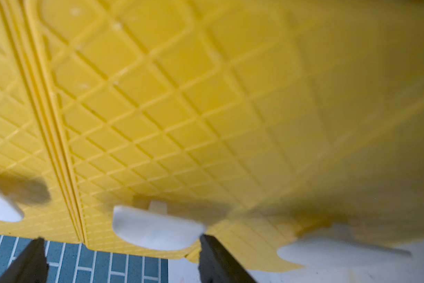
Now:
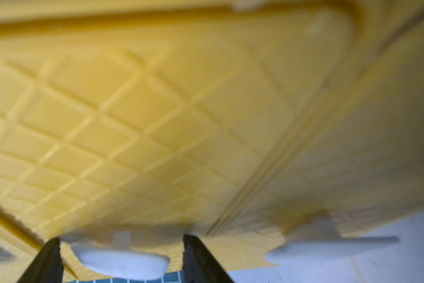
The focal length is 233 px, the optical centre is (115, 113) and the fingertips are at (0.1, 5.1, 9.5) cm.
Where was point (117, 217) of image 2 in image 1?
[164, 184]
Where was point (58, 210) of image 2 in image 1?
[118, 164]
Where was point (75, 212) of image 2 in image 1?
[131, 170]
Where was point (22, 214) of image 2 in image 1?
[83, 161]
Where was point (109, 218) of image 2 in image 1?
[156, 184]
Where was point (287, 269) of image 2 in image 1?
[280, 275]
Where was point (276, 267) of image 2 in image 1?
[270, 272]
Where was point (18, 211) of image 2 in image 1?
[81, 157]
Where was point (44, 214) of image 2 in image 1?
[102, 166]
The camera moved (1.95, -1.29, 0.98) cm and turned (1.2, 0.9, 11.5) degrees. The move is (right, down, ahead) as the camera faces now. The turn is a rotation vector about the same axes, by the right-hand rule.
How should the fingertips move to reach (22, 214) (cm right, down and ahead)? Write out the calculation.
Same point in image 1: (83, 161)
Lens distortion: small
With the camera's turn undone = (83, 161) rotated by (-1.2, -0.9, -11.5) degrees = (90, 172)
Parallax in x = 90 - 22 = 68 px
Pixels from centre = 90 - 115 = -25 px
Depth = (focal length × move right - pixels from centre × move ahead) / parallax = (233 × 1.95 - (-25) × 0.98) / 68 = (454.35 - (-24.5)) / 68 = 478.85 / 68 = 7.0 cm
Right of the camera ≈ -2.8 cm
Down from the camera ≈ 2.8 cm
From the fingertips = (right, down, depth) - fingertips = (-2.8, 2.8, 7.0) - (0.1, 5.1, 9.5) = (-2.9, -2.3, -2.5) cm
Would closing now pinch that exact spot? no
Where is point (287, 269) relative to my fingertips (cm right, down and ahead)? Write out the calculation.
Same point in image 1: (280, 275)
Lens distortion: small
With the camera's turn undone = (280, 275) rotated by (-1.2, -0.9, -11.5) degrees = (306, 244)
Parallax in y = 244 - 269 = -25 px
Pixels from centre = 244 - 113 = 131 px
Depth = (focal length × move down - pixels from centre × move ahead) / parallax = (233 × (-1.29) - 131 × 0.98) / (-25) = (-300.57 - 128.38) / (-25) = -428.95 / (-25) = 17.2 cm
Right of the camera ≈ 12.7 cm
Down from the camera ≈ 10.7 cm
From the fingertips = (right, down, depth) - fingertips = (12.7, 10.7, 17.2) - (0.1, 5.1, 9.5) = (12.6, 5.6, 7.7) cm
Would closing now pinch that exact spot? no
